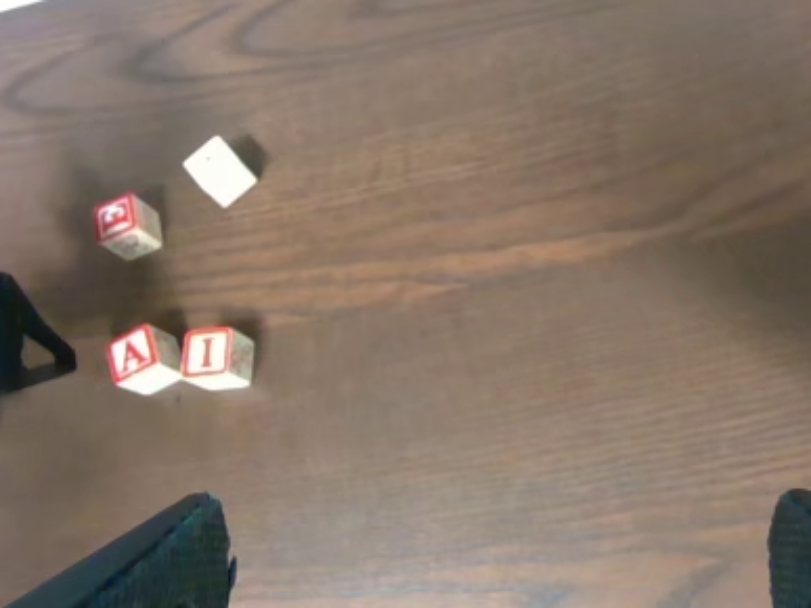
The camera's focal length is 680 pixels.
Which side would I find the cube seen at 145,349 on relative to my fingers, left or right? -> left
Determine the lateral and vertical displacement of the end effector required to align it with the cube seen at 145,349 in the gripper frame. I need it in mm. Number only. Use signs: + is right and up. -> (-213, -131)
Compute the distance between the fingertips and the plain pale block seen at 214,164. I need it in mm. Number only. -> 423
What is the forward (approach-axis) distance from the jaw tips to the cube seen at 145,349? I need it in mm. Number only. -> 290
